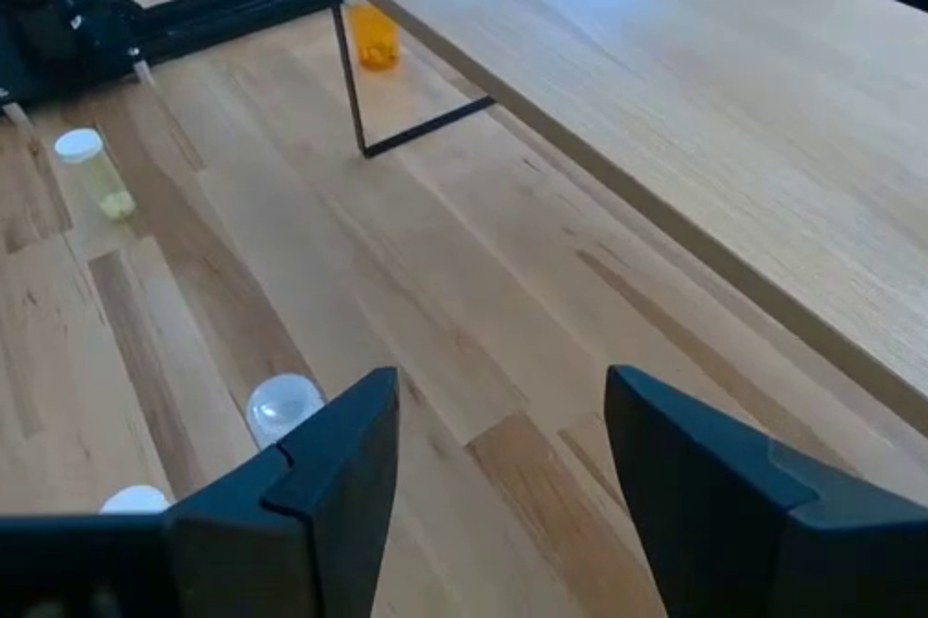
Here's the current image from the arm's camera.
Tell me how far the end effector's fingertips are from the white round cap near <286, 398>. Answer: 171 millimetres
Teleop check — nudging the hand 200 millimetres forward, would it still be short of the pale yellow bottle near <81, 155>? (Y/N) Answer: Y
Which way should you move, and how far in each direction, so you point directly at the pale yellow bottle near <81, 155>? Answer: left by 245 millimetres, up by 5 millimetres
